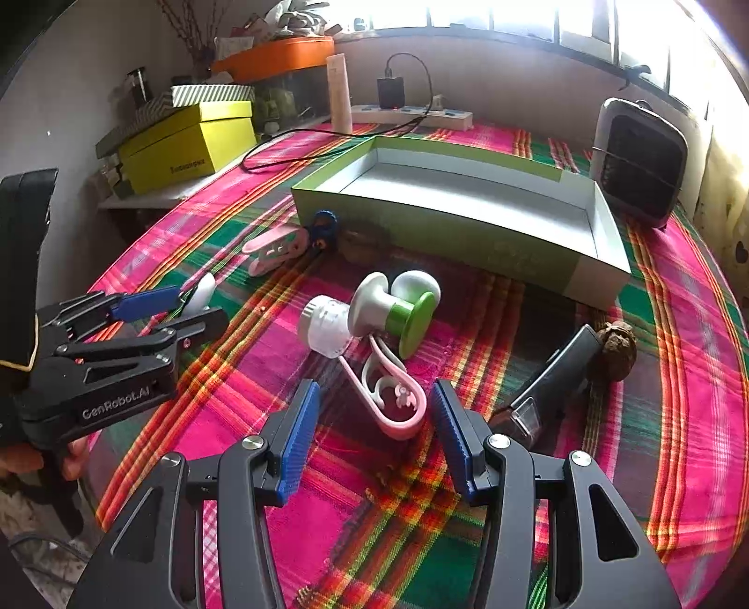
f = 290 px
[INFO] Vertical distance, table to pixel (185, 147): 6.1 cm
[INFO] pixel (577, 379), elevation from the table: 2.3 cm
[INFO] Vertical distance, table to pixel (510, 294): 0.0 cm
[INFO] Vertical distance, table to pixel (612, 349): 2.5 cm
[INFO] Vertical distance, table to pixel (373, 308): 2.4 cm
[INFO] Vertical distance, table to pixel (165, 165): 4.3 cm
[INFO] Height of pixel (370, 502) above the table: 0.0 cm
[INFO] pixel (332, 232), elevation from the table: 2.1 cm
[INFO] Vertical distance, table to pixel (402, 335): 2.0 cm
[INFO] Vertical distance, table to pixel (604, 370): 1.6 cm
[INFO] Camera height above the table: 12.3 cm
